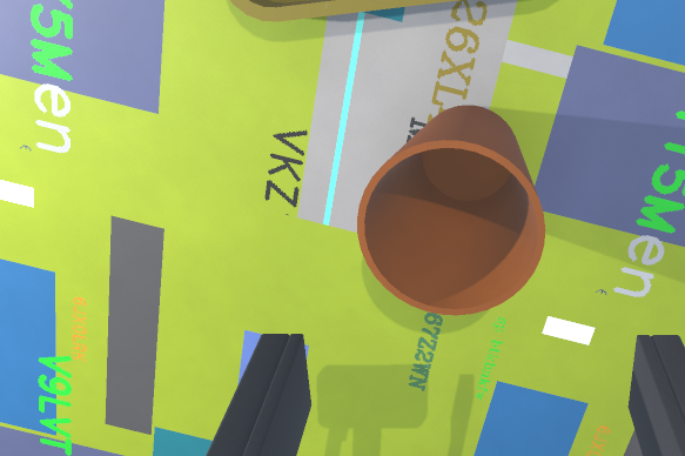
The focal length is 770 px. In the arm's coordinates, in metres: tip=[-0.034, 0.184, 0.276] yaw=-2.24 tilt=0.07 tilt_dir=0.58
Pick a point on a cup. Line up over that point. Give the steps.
Cup: pixel (454, 215)
Going straight down, the gripper lands at: (506, 66)
Offset right in the image ≈ -0.024 m
Offset up in the image ≈ -0.069 m
Image right, in the arm's axes = (cos(yaw), sin(yaw)) = (cos(-2.24), sin(-2.24)) = (-0.620, -0.784)
Image up, in the arm's axes = (-sin(yaw), cos(yaw)) = (0.784, -0.620)
Move = offset right × image right + offset up × image up = -0.024 × (-0.620, -0.784) + (-0.069) × (0.784, -0.620) = (-0.039, 0.062) m
Goal = tip + move = (-0.034, 0.184) + (-0.039, 0.062) = (-0.073, 0.246) m
Distance to move = √((-0.039)² + 0.062²) = 0.073 m
Lined up before moving (within 0.02 m)? 0.073 ≥ 0.02, so no
